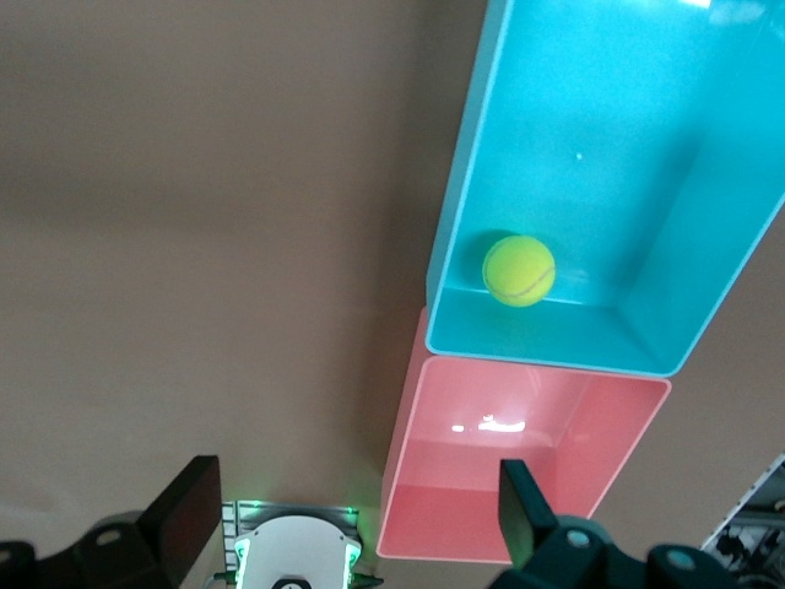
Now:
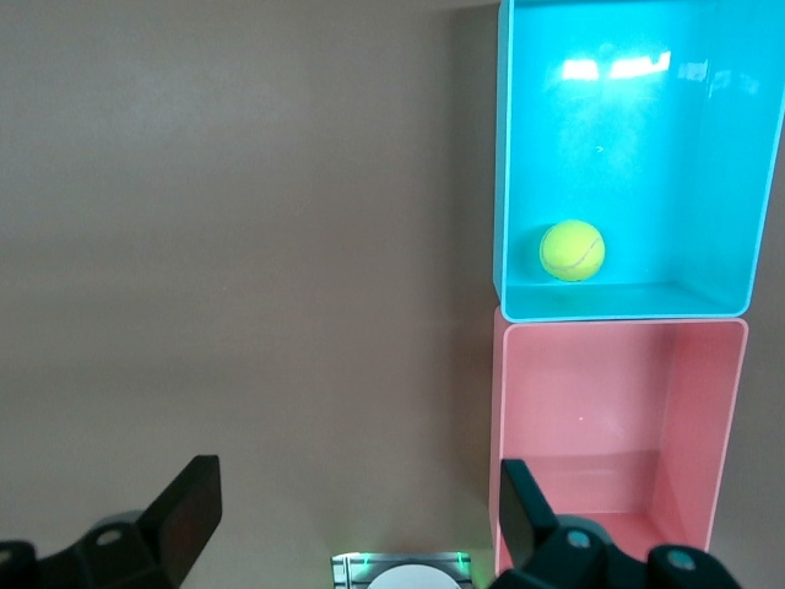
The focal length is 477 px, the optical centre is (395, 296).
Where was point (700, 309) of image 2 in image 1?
[632, 361]
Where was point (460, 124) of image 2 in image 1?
[422, 91]
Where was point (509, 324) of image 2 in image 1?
[430, 355]
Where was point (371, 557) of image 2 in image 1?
[261, 503]
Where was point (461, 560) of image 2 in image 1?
[351, 512]
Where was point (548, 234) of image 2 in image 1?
[498, 250]
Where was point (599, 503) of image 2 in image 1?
[487, 483]
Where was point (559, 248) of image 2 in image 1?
[505, 273]
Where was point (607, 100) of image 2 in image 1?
[606, 98]
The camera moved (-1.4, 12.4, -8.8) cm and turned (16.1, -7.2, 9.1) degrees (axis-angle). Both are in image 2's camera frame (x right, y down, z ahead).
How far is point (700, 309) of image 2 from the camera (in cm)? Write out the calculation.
In image 1: (632, 361)
Lens distortion: small
Without the rotation = (632, 361) rotated by (-16.1, 7.2, -9.1) degrees = (754, 466)
Disparity in y = 466 - 309 = 157 px
Pixels from centre = 466 - 296 = 170 px
Depth = (focal length * move down - pixels from centre * move ahead) / disparity = (477 * 12.4 - 170 * (-8.8)) / 157 = (5914.8 - (-1496)) / 157 = 7410.8 / 157 = 47.2 cm
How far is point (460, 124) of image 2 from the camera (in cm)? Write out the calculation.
In image 1: (422, 91)
Lens distortion: small
Without the rotation = (422, 91) rotated by (-16.1, 7.2, -9.1) degrees = (458, 228)
Disparity in y = 228 - 124 = 104 px
Pixels from centre = 228 - 296 = -68 px
Depth = (focal length * move down - pixels from centre * move ahead) / disparity = (477 * 12.4 - (-68) * (-8.8)) / 104 = (5914.8 - 598.4) / 104 = 5316.4 / 104 = 51.1 cm
